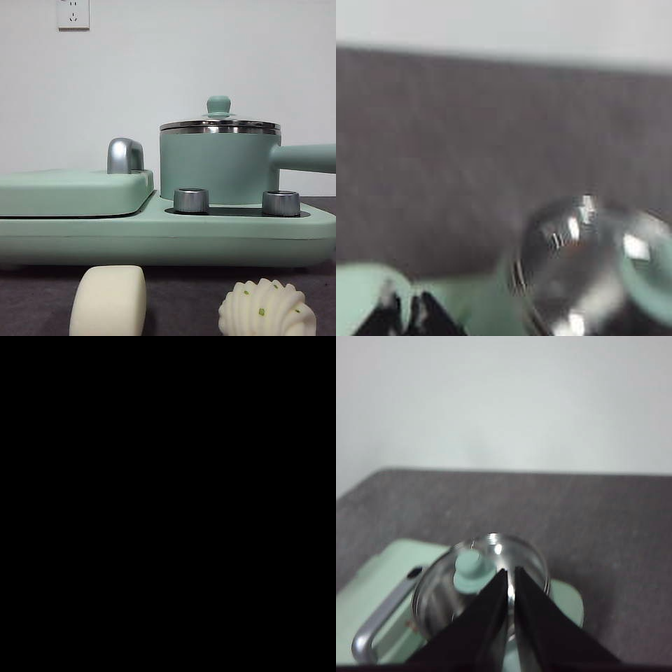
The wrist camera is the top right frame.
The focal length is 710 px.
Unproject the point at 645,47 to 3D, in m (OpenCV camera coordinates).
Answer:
(0.200, -0.172, 1.056)

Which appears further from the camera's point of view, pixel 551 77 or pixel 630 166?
pixel 551 77

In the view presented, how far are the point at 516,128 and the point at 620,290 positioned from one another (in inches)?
14.46

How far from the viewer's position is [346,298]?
40.1 centimetres

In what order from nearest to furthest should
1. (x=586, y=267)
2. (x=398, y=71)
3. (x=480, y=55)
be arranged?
(x=586, y=267) → (x=398, y=71) → (x=480, y=55)

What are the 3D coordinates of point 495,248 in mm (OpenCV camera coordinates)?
(-7, 70, 632)

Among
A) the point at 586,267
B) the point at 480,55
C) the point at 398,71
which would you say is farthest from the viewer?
the point at 480,55

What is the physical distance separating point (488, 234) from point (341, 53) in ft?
0.915

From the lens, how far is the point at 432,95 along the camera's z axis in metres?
0.779

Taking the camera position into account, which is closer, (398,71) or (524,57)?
(398,71)

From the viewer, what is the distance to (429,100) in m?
0.771

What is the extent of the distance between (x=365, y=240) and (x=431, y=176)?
0.398ft

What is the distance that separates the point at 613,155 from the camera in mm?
840

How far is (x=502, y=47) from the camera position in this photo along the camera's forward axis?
2.999 feet

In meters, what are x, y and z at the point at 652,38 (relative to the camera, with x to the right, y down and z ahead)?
(0.207, -0.184, 1.048)

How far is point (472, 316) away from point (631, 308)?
0.109 metres

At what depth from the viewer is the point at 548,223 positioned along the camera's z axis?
44.3 cm

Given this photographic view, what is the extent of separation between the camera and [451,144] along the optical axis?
722 mm

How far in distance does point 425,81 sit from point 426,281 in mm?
300

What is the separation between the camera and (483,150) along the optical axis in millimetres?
738

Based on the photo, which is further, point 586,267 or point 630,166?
point 630,166

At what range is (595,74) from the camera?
99.1 centimetres

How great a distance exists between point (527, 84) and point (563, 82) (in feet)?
0.216
